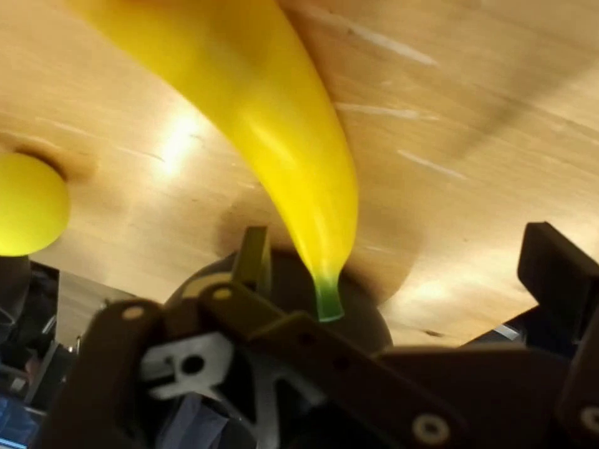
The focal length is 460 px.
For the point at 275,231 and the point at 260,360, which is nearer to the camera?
the point at 260,360

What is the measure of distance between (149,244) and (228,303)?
265 mm

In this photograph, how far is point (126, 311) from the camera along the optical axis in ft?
0.349

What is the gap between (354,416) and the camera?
2.91 inches

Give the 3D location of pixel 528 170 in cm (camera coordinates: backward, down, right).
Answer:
(-17.3, -2.1, 9.0)

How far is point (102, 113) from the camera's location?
0.230m

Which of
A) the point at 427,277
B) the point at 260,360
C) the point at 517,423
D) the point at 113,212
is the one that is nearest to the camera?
the point at 517,423

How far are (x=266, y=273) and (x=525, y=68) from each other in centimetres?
10.2

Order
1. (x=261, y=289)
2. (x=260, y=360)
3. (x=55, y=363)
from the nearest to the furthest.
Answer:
(x=260, y=360)
(x=261, y=289)
(x=55, y=363)

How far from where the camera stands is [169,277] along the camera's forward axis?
40.8cm

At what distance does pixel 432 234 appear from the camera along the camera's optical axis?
0.757ft

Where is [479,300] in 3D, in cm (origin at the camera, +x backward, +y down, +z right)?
(-27.4, 4.7, 11.1)

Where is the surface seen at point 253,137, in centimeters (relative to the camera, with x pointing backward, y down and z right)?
(-15.6, -2.9, -1.6)

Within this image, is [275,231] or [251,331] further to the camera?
[275,231]

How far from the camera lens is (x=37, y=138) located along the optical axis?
0.271 m

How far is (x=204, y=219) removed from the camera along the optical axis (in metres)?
0.294

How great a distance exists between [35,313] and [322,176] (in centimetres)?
384.7

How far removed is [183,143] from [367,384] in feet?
0.603

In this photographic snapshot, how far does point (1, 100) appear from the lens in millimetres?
248

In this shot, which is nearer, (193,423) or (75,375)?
(75,375)

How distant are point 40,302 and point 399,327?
3.699 m

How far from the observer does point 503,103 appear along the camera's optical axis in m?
0.152

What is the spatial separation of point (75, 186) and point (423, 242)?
0.735 feet
